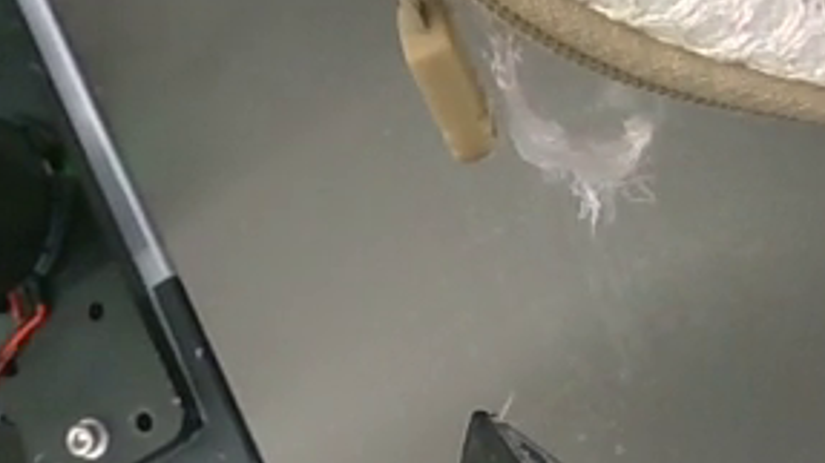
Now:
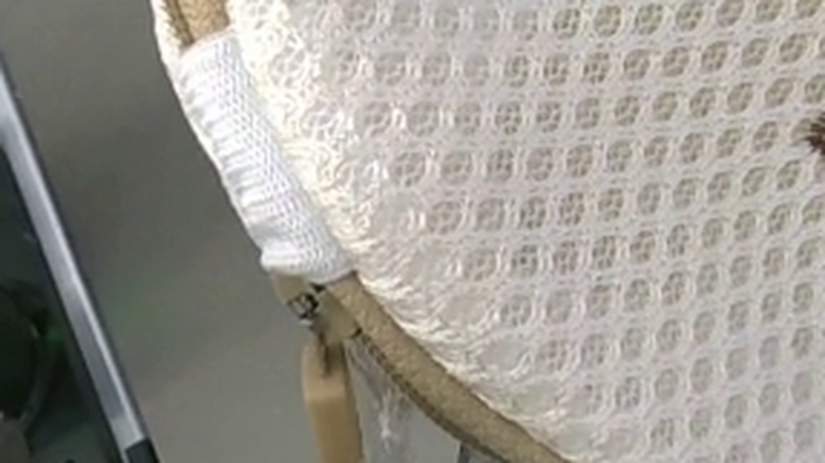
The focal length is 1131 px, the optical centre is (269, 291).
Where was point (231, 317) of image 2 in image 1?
[256, 138]
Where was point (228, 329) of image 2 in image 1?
[253, 151]
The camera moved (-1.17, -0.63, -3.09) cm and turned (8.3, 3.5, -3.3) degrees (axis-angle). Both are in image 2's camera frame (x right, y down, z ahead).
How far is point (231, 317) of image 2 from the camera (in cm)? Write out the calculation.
Same point in image 1: (256, 138)
Lens distortion: small
Without the rotation = (256, 138) rotated by (-8.3, -3.5, 3.3) degrees = (191, 300)
Disparity in x = 191 - 231 = -40 px
Pixels from centre = 191 - 269 = -78 px
Depth = (focal length * move right - pixels from centre * move ahead) / disparity = (1131 * (-1.17) - (-78) * (-3.09)) / (-40) = (-1323.27 - 241.02) / (-40) = -1564.29 / (-40) = 39.1 cm
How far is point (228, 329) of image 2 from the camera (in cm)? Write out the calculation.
Same point in image 1: (253, 151)
Lens distortion: small
Without the rotation = (253, 151) rotated by (-8.3, -3.5, 3.3) degrees = (187, 313)
Disparity in x = 187 - 228 = -41 px
Pixels from centre = 187 - 269 = -82 px
Depth = (focal length * move right - pixels from centre * move ahead) / disparity = (1131 * (-1.17) - (-82) * (-3.09)) / (-41) = (-1323.27 - 253.38) / (-41) = -1576.65 / (-41) = 38.5 cm
